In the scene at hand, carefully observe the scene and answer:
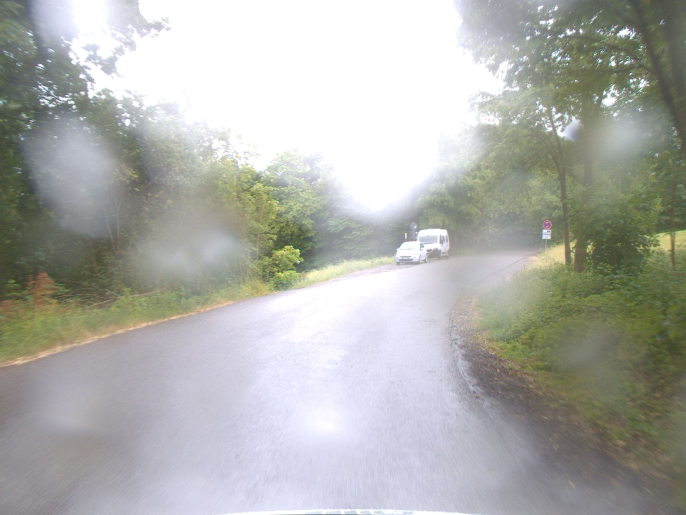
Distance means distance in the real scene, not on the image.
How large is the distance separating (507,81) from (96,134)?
1618 centimetres

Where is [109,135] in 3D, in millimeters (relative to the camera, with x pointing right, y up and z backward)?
(-7804, 3885, -22960)

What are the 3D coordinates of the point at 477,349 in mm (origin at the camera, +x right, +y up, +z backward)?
(2178, -1425, -11295)

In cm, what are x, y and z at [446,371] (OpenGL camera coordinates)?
(138, -145, -931)

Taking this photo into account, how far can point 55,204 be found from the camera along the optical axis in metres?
24.7

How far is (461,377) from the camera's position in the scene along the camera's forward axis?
353 inches

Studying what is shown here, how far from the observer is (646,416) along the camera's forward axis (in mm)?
6943

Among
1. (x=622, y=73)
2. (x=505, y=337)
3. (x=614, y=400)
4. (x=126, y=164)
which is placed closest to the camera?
(x=614, y=400)

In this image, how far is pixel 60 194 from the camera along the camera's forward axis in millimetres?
25178

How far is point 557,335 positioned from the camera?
11228 millimetres

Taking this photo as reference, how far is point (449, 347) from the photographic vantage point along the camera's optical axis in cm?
1142

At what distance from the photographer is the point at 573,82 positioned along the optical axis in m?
10.8

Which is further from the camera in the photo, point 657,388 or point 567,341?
point 567,341

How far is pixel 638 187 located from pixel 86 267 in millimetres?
20628

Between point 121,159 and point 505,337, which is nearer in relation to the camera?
point 505,337

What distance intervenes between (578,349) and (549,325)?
69 cm

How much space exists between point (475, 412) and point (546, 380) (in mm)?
2606

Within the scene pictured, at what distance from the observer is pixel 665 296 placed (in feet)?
37.7

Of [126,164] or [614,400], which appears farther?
[126,164]

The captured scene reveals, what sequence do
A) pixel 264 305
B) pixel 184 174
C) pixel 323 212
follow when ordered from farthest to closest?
pixel 323 212
pixel 184 174
pixel 264 305

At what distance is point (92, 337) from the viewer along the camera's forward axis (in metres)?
11.3

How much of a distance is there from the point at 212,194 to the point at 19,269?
7948 mm

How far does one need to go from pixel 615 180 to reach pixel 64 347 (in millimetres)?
11364
